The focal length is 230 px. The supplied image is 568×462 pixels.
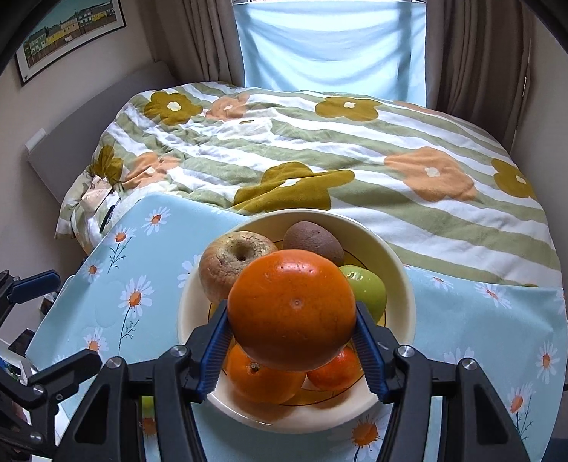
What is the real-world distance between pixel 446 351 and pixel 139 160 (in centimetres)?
107.5

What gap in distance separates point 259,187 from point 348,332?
0.549 m

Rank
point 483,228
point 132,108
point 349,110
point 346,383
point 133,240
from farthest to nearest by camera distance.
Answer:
point 132,108 → point 349,110 → point 483,228 → point 133,240 → point 346,383

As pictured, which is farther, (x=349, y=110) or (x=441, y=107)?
(x=441, y=107)

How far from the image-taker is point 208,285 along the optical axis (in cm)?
16.1

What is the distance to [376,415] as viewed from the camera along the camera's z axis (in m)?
0.131

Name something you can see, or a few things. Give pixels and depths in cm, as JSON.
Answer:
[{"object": "bowl", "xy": [401, 291], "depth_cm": 16.7}]

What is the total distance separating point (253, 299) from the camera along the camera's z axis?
3.60 inches

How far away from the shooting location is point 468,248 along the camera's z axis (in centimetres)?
39.2

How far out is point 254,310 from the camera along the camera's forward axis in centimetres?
8.9

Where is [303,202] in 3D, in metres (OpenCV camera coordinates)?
(0.045, -0.065, 0.524)

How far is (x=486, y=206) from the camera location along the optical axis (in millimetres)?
442

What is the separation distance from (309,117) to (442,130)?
0.532 m

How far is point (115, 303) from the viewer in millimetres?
234

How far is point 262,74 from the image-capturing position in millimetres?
1257

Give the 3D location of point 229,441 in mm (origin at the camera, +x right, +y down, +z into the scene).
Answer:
(-49, 177, 131)

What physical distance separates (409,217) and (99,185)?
1.103 m
